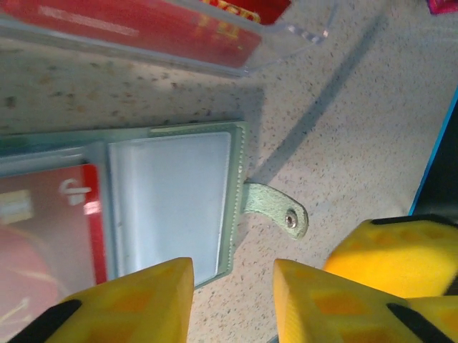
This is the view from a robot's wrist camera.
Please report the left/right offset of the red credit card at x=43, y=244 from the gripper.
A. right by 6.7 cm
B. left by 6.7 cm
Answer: B
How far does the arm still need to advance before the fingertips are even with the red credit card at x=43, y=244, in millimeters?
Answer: 7 mm
